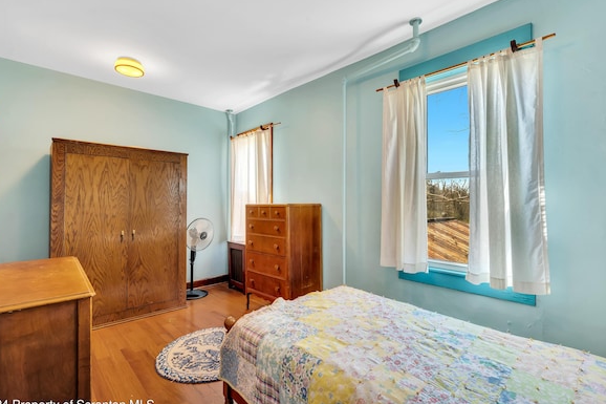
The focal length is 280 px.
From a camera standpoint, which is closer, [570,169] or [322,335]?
[322,335]

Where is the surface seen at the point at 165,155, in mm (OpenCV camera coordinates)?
(-1682, -565, 3454)

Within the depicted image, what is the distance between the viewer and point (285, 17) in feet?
7.68

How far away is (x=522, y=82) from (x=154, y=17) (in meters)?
2.83

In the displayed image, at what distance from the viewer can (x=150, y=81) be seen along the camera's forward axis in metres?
3.56

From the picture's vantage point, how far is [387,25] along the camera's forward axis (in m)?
2.44

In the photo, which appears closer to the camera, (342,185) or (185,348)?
(185,348)

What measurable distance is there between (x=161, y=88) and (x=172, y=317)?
2.92 meters

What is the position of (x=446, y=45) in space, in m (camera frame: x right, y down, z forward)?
(1.19, -1.30, 2.33)

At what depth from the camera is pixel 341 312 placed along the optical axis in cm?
177

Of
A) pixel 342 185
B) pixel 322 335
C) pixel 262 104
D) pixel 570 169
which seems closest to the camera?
pixel 322 335

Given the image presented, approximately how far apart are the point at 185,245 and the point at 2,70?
2.60 m

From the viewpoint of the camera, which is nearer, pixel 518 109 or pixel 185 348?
pixel 518 109

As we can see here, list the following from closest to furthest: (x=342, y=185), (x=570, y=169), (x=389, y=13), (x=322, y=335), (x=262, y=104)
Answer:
(x=322, y=335), (x=570, y=169), (x=389, y=13), (x=342, y=185), (x=262, y=104)

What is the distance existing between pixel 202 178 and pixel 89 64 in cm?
193

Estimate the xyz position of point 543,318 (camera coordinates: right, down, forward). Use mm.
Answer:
(1609, 777, 1863)

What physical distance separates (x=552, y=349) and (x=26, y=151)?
15.6 feet

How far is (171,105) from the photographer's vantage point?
4.14 m

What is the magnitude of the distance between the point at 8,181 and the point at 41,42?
1469 mm

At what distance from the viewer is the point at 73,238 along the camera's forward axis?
288 cm

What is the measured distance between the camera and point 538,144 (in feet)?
5.91

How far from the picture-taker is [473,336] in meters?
1.48

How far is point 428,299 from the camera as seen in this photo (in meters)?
2.42
